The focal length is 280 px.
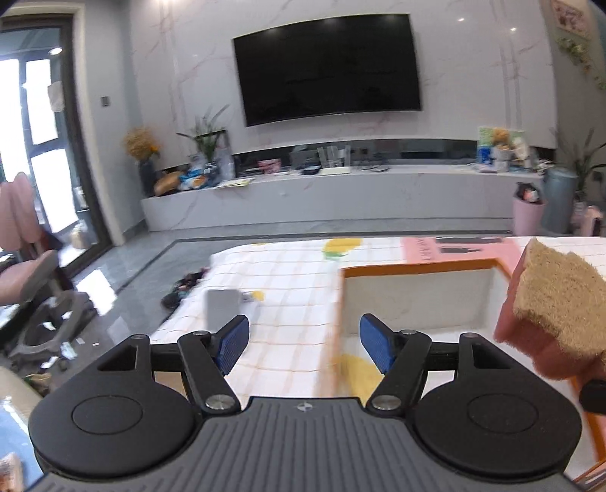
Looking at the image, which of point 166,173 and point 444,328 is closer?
point 444,328

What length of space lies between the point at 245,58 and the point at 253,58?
5.9 cm

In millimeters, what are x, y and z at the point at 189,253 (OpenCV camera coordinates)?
(-744, 4, 1713)

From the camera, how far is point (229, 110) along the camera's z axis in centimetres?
184.9

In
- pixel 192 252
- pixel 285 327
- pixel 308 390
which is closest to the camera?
pixel 308 390

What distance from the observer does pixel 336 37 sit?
1388mm

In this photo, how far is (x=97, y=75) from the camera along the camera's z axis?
1.521 metres

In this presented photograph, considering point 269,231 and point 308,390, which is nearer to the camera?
point 308,390

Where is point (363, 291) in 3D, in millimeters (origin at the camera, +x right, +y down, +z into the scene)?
(74, 49, 354)

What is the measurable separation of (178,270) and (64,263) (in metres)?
1.259

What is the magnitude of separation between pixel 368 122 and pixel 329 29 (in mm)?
695

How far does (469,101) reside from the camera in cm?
147.1

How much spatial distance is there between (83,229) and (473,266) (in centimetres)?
305.7

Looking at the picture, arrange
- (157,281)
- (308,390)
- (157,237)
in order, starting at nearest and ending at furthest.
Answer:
(308,390), (157,281), (157,237)

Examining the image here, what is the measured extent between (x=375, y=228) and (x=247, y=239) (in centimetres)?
79.3

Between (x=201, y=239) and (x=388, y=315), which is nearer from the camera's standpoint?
(x=388, y=315)

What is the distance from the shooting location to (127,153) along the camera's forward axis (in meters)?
2.032

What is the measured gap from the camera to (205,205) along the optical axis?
77.91 inches

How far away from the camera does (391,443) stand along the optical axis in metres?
0.048

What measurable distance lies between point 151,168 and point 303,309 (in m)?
2.228

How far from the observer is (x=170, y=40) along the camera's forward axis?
1612 millimetres

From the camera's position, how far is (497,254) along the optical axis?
19.94 inches

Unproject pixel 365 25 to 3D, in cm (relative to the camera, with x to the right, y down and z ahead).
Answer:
(37.6, -141.7, 130.7)
